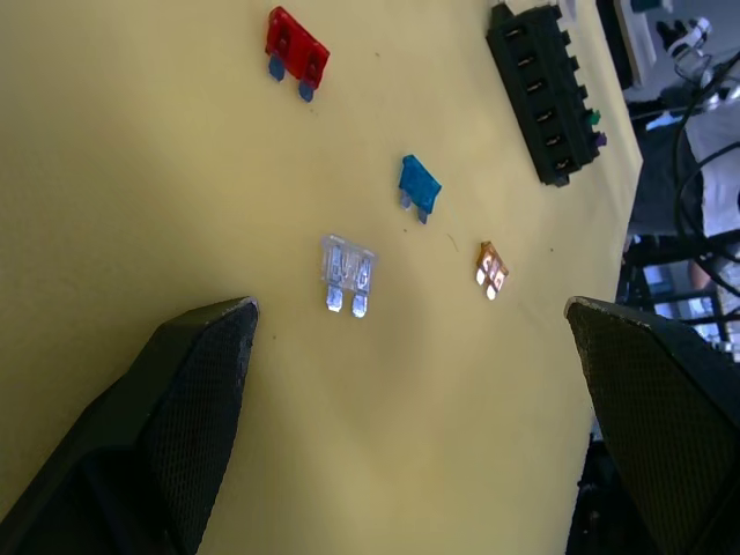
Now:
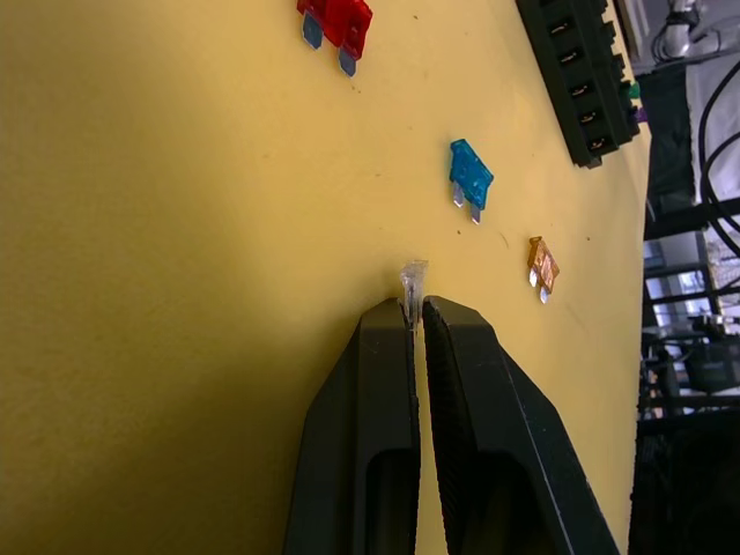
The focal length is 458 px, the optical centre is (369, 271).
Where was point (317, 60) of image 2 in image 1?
[279, 90]
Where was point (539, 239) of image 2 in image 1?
[488, 244]
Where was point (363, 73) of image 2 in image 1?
[320, 100]
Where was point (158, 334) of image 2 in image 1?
[141, 280]
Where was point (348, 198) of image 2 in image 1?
[300, 196]
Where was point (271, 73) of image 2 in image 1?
[241, 99]
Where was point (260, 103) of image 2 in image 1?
[230, 122]
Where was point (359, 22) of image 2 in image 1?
[317, 60]
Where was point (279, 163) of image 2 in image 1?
[242, 167]
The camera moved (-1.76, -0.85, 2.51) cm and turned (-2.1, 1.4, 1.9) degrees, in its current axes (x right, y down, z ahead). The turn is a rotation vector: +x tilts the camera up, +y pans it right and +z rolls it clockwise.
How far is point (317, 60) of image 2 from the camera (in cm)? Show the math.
Same point in image 1: (279, 90)
Lens distortion: small
Without the rotation = (279, 90) rotated by (2.1, -1.4, -1.9) degrees = (259, 73)
Shift in x = 259 - 317 = -58 px
Pixels from centre = 259 - 369 = -110 px
Depth = (focal length · move right - pixels from centre · move ahead) / shift = (458 · (-1.76) - (-110) · 2.51) / (-58) = (-806.08 - (-276.1)) / (-58) = -529.98 / (-58) = 9.1 cm
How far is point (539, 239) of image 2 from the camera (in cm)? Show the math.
Same point in image 1: (488, 244)
Lens distortion: small
Without the rotation = (488, 244) rotated by (2.1, -1.4, -1.9) degrees = (475, 224)
Shift in x = 475 - 539 = -64 px
Pixels from centre = 475 - 369 = 106 px
Depth = (focal length · move right - pixels from centre · move ahead) / shift = (458 · (-1.76) - 106 · 2.51) / (-64) = (-806.08 - 266.06) / (-64) = -1072.14 / (-64) = 16.8 cm
